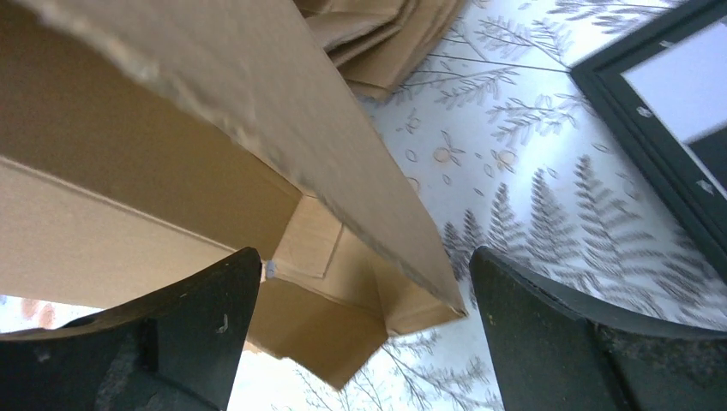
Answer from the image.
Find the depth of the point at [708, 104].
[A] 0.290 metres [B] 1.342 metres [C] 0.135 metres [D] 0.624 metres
C

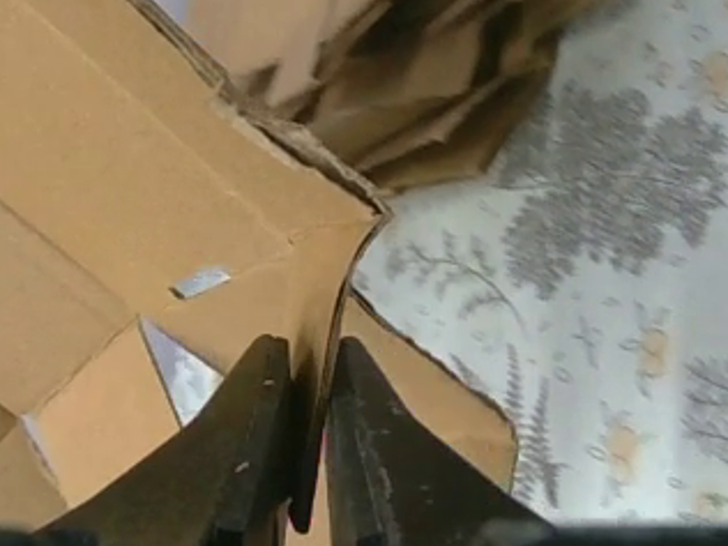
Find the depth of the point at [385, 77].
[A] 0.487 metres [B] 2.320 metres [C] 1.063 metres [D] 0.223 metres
A

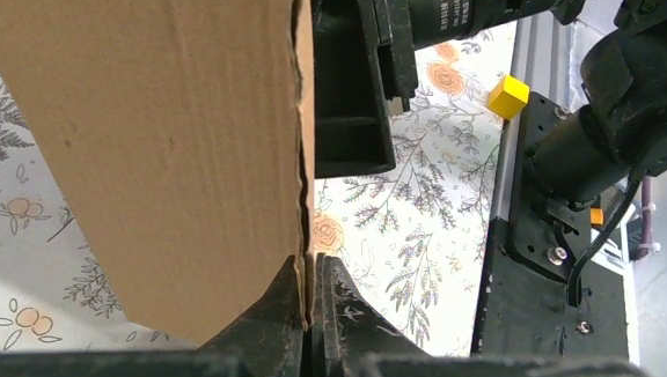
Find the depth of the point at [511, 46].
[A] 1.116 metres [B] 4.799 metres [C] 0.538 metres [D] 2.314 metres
C

